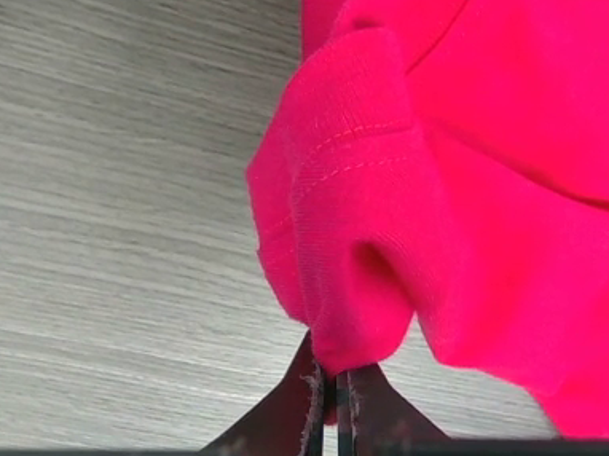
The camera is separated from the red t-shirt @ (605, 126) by one hundred ninety-seven millimetres.
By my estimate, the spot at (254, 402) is two hundred thirty-eight millimetres from the camera.
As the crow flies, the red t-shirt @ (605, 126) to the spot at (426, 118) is fifty-eight millimetres.
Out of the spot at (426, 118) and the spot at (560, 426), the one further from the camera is the spot at (560, 426).
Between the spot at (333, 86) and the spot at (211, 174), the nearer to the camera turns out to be the spot at (333, 86).
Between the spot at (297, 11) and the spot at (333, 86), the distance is sixty-three millimetres.
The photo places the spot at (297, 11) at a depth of two hundred four millimetres.
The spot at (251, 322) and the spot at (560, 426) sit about one hundred twenty-nine millimetres from each other.
